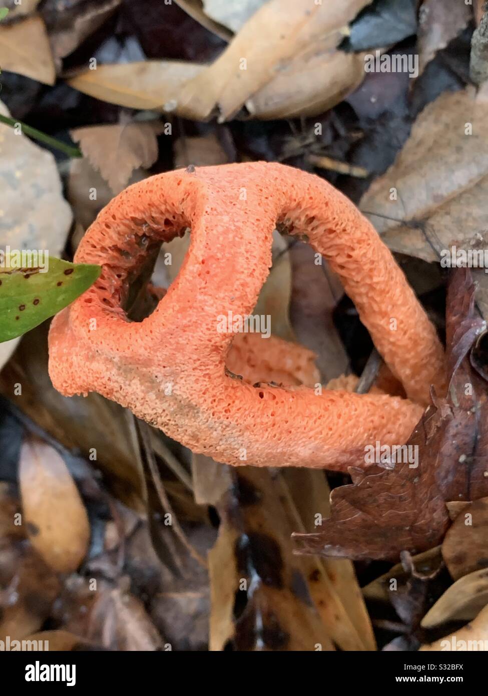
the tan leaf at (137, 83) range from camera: 18.5 cm.
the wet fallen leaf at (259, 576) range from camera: 17.8 cm.
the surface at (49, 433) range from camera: 19.4 cm.
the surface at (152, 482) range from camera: 19.0 cm.
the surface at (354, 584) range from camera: 17.7 cm.
